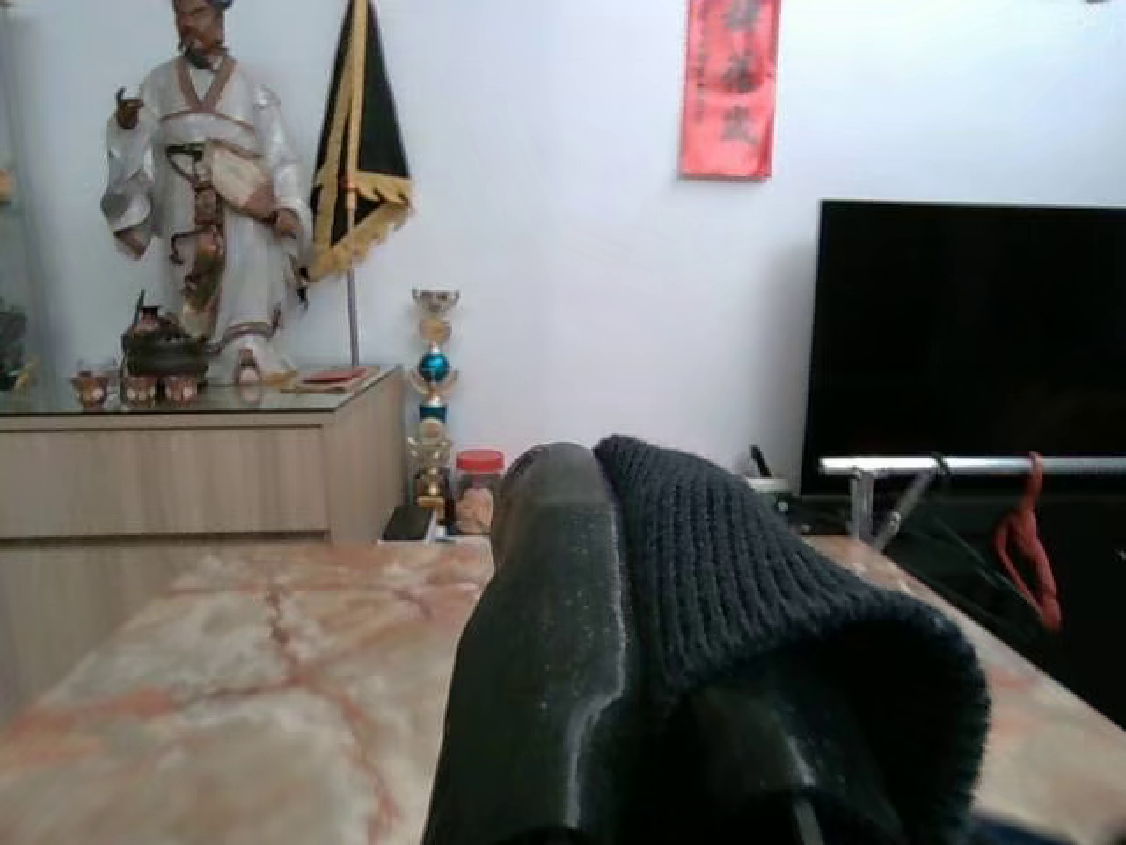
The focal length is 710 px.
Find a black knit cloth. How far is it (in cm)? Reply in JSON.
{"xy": [729, 588], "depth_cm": 6.5}
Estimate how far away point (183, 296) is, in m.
1.24
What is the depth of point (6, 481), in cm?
91.8
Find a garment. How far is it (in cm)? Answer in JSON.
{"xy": [194, 104], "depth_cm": 121.5}
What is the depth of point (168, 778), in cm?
45.7
